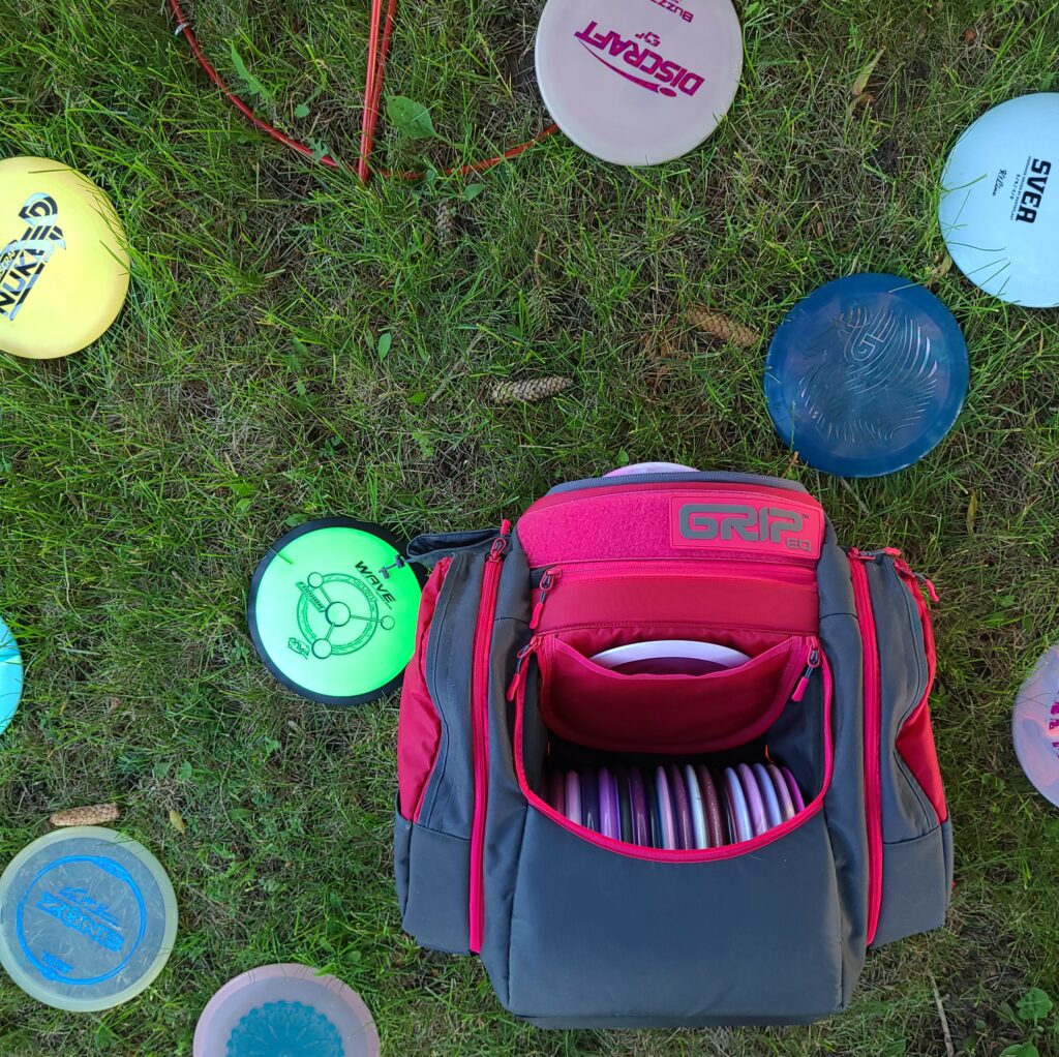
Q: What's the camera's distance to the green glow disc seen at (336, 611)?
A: Roughly 138.3 centimetres.
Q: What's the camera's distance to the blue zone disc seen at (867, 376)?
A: Roughly 135.0 centimetres.
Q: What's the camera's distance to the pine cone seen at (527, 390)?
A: Roughly 137.9 centimetres.
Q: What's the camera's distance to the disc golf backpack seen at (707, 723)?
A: Roughly 121.0 centimetres.
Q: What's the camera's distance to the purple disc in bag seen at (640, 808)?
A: Roughly 112.8 centimetres.
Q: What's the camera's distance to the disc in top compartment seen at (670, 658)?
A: Roughly 113.3 centimetres.
